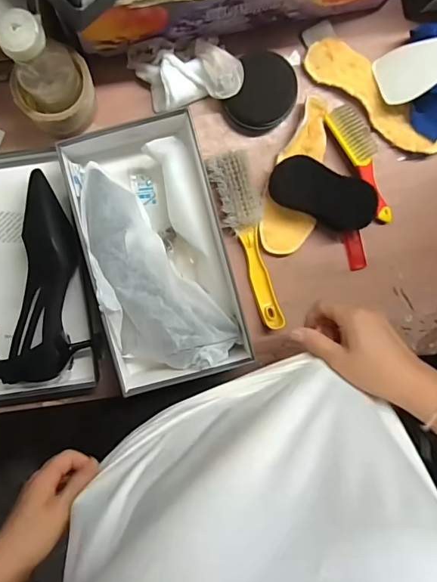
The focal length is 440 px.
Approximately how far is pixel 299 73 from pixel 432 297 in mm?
341

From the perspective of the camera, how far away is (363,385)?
448 millimetres

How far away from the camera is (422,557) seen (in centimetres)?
24.2

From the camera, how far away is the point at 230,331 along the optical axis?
1.733ft

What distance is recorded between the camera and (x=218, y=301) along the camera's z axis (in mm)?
547

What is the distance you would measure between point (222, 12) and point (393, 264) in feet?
1.25

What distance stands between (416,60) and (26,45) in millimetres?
451

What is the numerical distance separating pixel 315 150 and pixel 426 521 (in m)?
0.43

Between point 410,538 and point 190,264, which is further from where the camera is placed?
point 190,264

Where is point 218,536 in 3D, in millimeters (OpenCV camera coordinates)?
(-3, 136, 260)

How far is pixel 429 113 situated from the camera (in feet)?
1.90

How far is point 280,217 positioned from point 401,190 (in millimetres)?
169

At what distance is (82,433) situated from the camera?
1.38m

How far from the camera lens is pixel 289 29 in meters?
0.56

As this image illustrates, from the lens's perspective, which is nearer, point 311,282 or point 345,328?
point 345,328

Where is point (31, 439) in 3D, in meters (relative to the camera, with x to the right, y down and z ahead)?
(-0.582, 0.452, 1.309)

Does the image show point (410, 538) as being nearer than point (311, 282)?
Yes

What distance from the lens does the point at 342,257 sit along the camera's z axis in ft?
2.00

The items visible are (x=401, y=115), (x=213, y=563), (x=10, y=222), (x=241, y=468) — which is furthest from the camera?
(x=401, y=115)

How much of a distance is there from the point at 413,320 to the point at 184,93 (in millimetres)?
418

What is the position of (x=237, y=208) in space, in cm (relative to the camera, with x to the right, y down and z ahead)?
(1.9, -10.6, 55.0)

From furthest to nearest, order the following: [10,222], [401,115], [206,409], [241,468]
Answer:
[401,115] > [10,222] > [206,409] > [241,468]

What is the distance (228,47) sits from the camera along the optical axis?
548 mm
